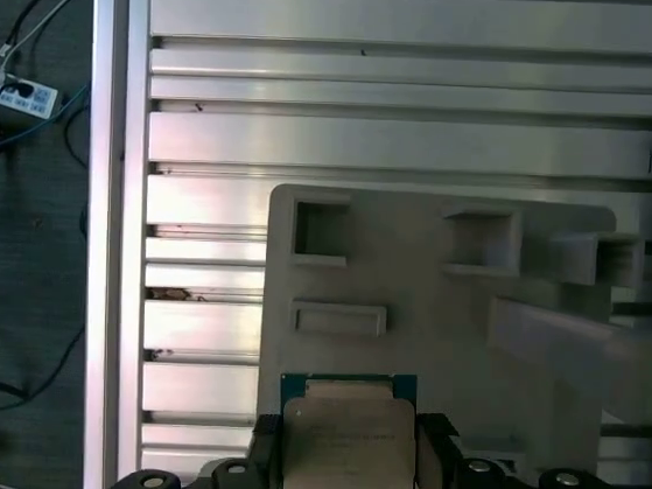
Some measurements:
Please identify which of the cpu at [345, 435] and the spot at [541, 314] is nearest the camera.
The cpu at [345, 435]
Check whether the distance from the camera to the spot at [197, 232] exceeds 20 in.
No
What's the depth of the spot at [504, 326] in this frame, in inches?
10.6 in
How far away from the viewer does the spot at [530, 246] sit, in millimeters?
287 mm
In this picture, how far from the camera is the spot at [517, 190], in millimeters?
295 mm
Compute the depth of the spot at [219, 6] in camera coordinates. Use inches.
11.5 in
